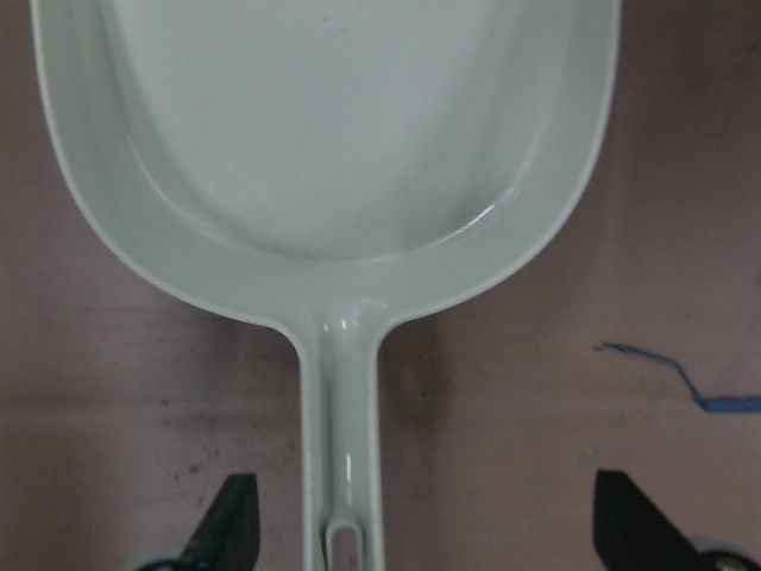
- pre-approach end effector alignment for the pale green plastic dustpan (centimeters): left 4, up 10
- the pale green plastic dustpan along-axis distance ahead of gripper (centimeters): 11
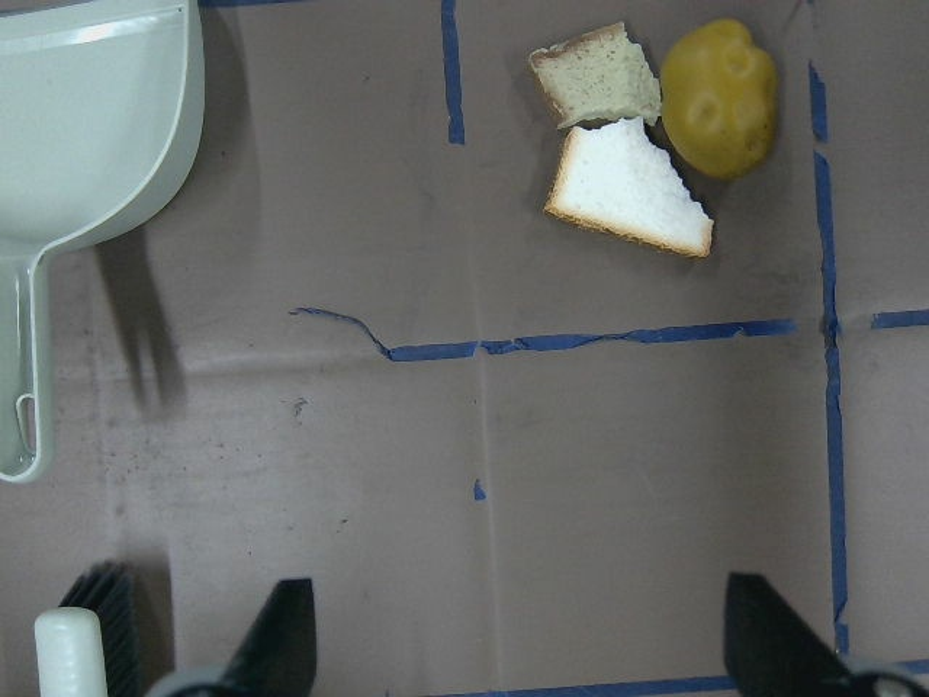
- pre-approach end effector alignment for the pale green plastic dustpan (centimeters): left 25, up 20
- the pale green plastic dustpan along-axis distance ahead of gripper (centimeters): 30
